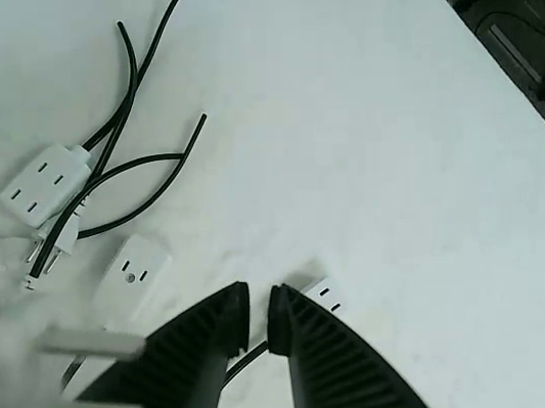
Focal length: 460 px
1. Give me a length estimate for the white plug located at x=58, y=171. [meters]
0.057 meters.
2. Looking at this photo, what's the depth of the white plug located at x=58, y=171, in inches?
11.1 inches.
